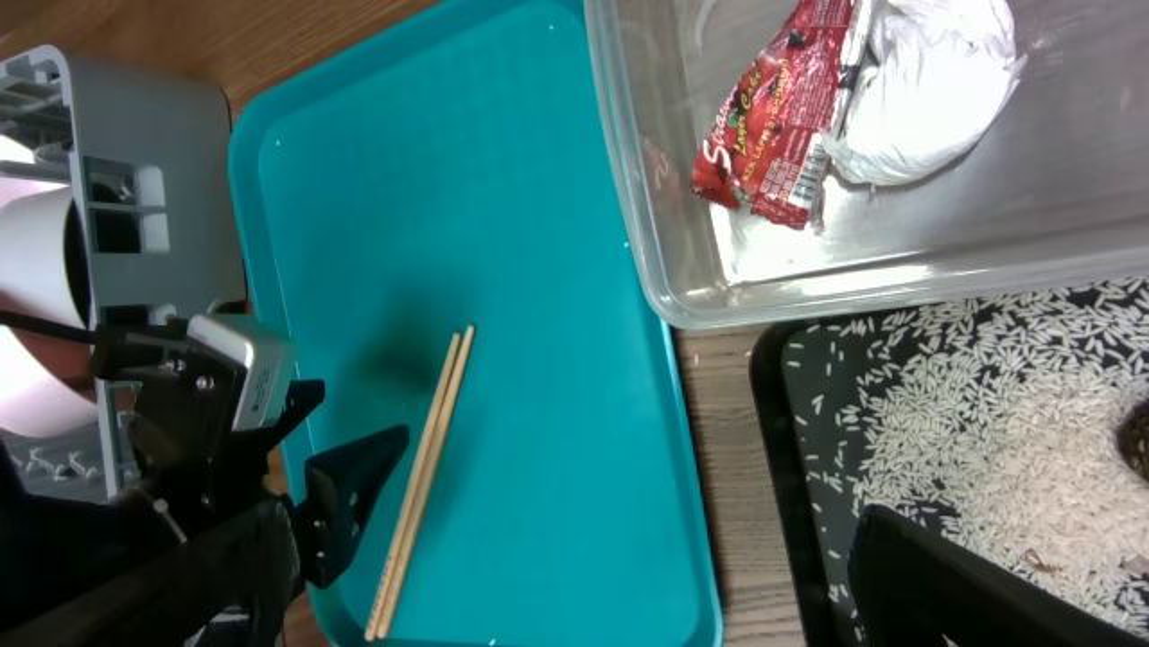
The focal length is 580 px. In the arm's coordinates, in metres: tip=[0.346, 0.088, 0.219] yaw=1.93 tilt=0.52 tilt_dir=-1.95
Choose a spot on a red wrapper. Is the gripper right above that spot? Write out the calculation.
Red wrapper: at (760, 164)
Going straight down, the gripper lands at: (741, 353)
Gap right in the image: about 0.008 m
Gap up in the image: about 0.093 m
Image right, in the arm's axes = (cos(yaw), sin(yaw)) = (cos(1.93), sin(1.93)) = (-0.352, 0.936)
Image up, in the arm's axes = (-sin(yaw), cos(yaw)) = (-0.936, -0.352)
Move = gap right * image right + gap up * image up = 0.008 * (-0.352, 0.936) + 0.093 * (-0.936, -0.352) = (-0.090, -0.025) m
Target = tip + move = (0.346, 0.088) + (-0.090, -0.025) = (0.256, 0.063) m
Length of the move = sqrt((-0.090)^2 + (-0.025)^2) = 0.093 m
Lined up (within 0.02 m)? 0.093 >= 0.02, so no
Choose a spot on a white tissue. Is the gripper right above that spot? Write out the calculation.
White tissue: at (936, 90)
Going straight down, the gripper lands at: (741, 353)
Gap right in the image: about 0.075 m
Gap up in the image: about 0.113 m
Image right, in the arm's axes = (cos(yaw), sin(yaw)) = (cos(1.93), sin(1.93)) = (-0.352, 0.936)
Image up, in the arm's axes = (-sin(yaw), cos(yaw)) = (-0.936, -0.352)
Move = gap right * image right + gap up * image up = 0.075 * (-0.352, 0.936) + 0.113 * (-0.936, -0.352) = (-0.132, 0.030) m
Target = tip + move = (0.346, 0.088) + (-0.132, 0.030) = (0.214, 0.118) m
Length of the move = sqrt((-0.132)^2 + 0.030^2) = 0.135 m
Lined up (within 0.02 m)? 0.135 >= 0.02, so no
